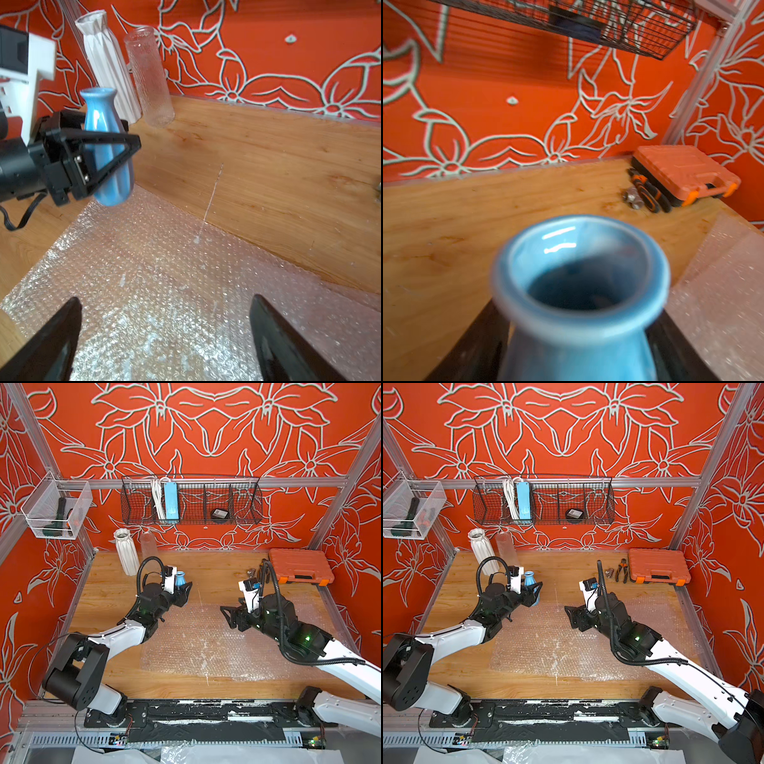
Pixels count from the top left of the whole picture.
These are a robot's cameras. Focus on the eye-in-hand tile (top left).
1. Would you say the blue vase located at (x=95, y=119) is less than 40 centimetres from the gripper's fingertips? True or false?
true
